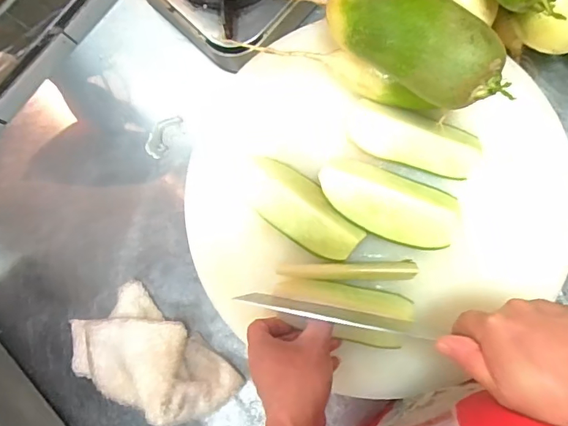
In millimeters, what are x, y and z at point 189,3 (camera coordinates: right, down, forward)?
(-113, -250, 575)

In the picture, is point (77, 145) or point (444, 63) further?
point (77, 145)

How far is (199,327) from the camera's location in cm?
58.4

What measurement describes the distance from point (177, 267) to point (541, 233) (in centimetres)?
41.9

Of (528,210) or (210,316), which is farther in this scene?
(210,316)

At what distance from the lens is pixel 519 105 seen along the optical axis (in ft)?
1.710

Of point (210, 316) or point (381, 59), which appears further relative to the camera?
point (210, 316)

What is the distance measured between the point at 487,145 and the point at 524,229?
99 millimetres

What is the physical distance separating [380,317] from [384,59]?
244 millimetres

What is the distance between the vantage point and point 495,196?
0.524 meters

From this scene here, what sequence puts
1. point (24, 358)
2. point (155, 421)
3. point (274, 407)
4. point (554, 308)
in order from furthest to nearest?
point (24, 358), point (155, 421), point (274, 407), point (554, 308)

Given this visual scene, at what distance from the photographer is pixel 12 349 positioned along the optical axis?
0.619 meters

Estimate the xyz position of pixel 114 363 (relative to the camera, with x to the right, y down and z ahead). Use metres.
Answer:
(-0.204, 0.180, 0.577)

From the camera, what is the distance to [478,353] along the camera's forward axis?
0.360 m

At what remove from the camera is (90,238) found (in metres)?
0.610

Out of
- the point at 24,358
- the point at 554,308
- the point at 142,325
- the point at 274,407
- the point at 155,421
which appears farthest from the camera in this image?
the point at 24,358

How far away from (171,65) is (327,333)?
41.1 cm

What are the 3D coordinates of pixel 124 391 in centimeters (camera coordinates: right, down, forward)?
(-18.8, 21.0, 56.6)

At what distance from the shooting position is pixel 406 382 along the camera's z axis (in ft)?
1.640

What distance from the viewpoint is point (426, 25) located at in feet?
1.292

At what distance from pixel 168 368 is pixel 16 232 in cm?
28.1

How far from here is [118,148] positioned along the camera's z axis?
2.049 feet

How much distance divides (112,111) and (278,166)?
0.839 feet
